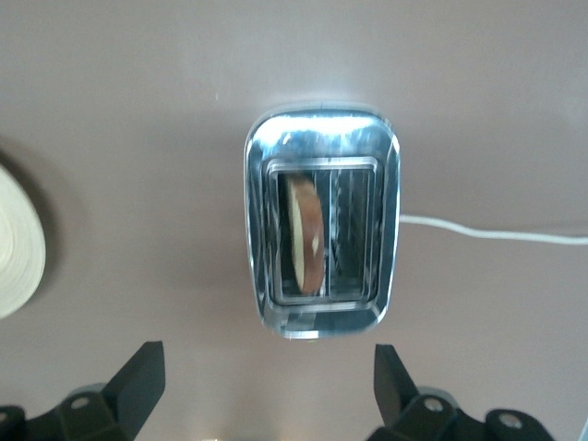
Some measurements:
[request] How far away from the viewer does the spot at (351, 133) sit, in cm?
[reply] ~33.1 cm
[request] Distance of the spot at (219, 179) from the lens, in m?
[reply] ~0.530 m
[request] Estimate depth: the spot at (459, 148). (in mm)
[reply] ~518 mm
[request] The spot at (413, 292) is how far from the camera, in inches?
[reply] ~23.3 in
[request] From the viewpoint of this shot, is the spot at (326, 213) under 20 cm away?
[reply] no
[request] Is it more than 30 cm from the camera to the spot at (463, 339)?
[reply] yes
